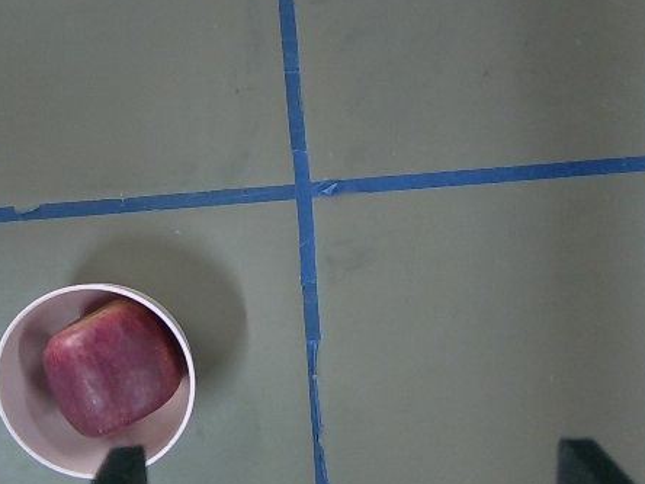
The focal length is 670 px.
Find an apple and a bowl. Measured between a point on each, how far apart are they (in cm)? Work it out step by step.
Apple: pixel (116, 369), depth ≈ 38.5 cm
Bowl: pixel (16, 406), depth ≈ 40.6 cm
Gap in the image plane ≈ 7.2 cm
Depth gap = 40.6 - 38.5 = 2.1 cm
Total distance = √(gap in the image plane² + depth gap²) = √(7.2² + 2.1²) = 7.5 cm
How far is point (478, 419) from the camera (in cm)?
45.6
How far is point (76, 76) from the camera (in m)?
0.431
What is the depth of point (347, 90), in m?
0.432
